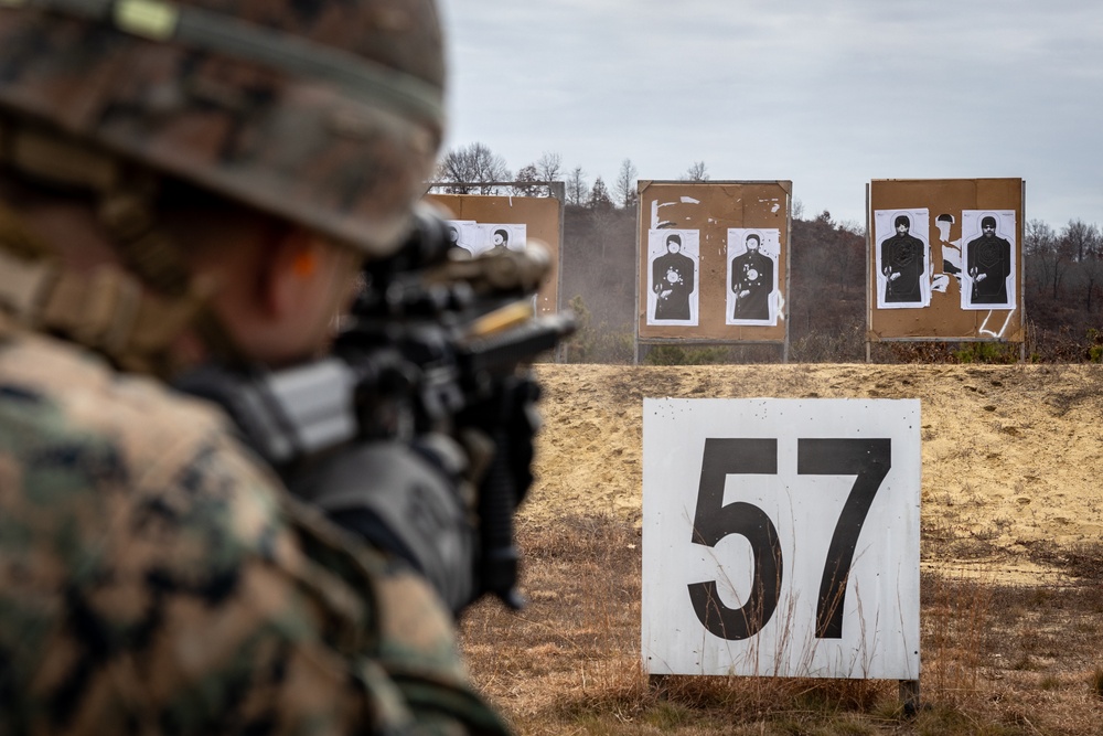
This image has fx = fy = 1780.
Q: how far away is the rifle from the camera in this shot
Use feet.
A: 5
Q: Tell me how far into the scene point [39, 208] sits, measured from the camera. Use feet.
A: 4
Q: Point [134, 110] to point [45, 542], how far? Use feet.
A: 1
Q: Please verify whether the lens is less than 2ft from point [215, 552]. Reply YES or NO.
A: NO
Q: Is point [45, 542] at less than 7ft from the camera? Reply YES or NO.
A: YES
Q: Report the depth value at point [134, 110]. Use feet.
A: 4
